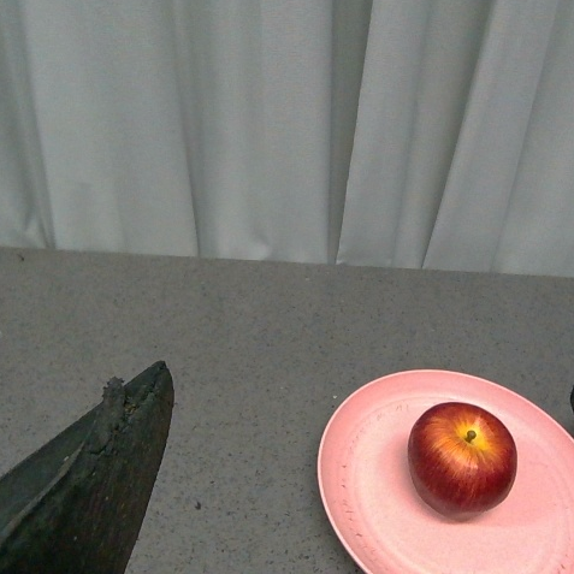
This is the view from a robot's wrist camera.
How far should you strafe to line up with the apple near (462, 453)? (Unit: millimetres)
=> Right by 88 mm.
Does the plate near (548, 528) appear on the right-hand side relative to the gripper? Return a boolean.
=> True
How far back from the lens is the plate near (548, 528)? (Unit: millimetres)
=> 368 mm.
How much farther forward along the approach axis is the apple near (462, 453) than the fingertips? (Unit: millimetres)
=> 157 mm.
